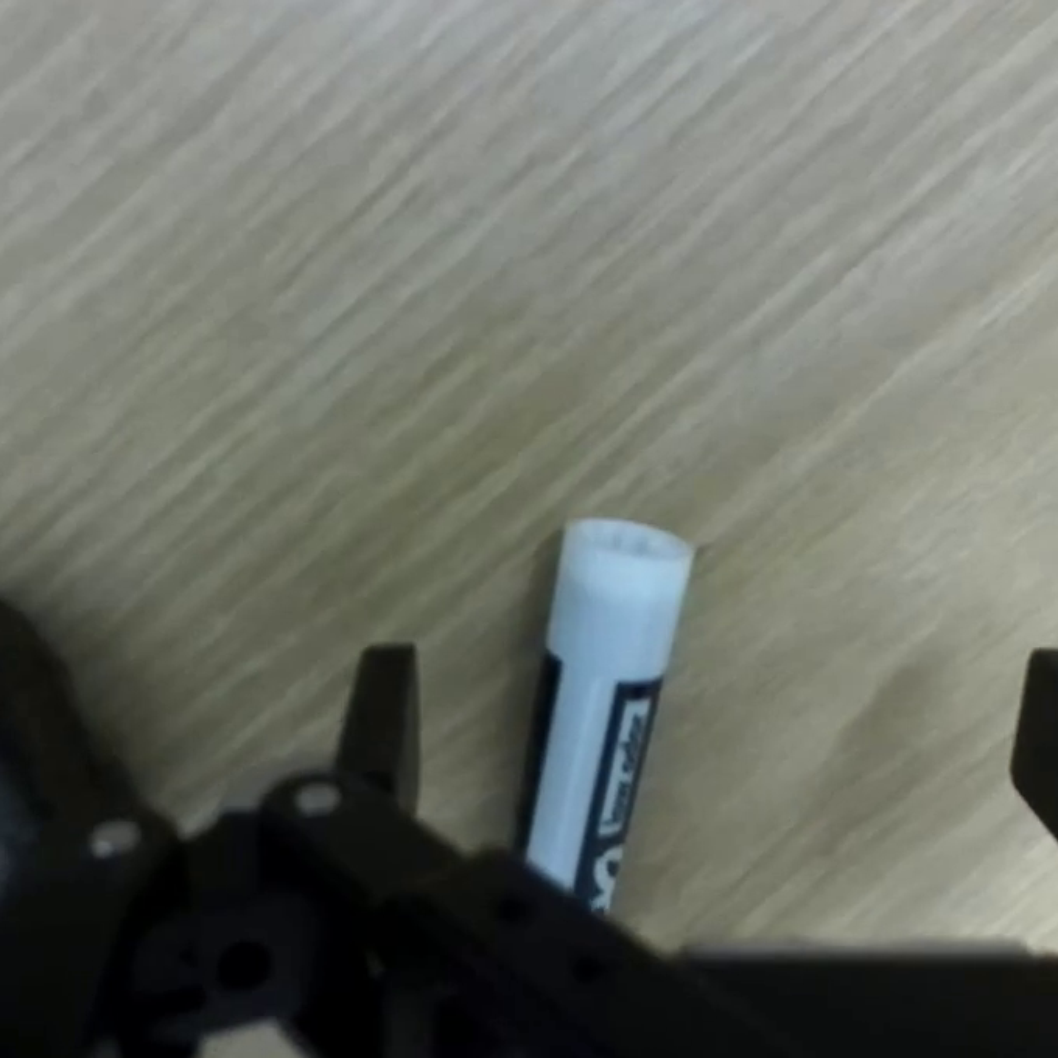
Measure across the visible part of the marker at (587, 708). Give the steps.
True size ≈ 1.6 cm
Edge pixels: (539, 697), (651, 724)
Size in pixels = √((651 − 539)² + (724 − 697)²) = 115 px
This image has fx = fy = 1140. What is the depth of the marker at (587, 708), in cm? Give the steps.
Distance = focal length × true size ÷ size in pixels = 1140 × 1.6 ÷ 115 = 15.9 cm
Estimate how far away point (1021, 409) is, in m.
0.173
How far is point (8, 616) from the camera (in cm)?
14.4
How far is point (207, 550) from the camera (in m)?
0.159
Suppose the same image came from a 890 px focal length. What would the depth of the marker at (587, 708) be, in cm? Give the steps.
Distance = focal length × true size ÷ size in pixels = 890 × 1.6 ÷ 115 = 12.4 cm
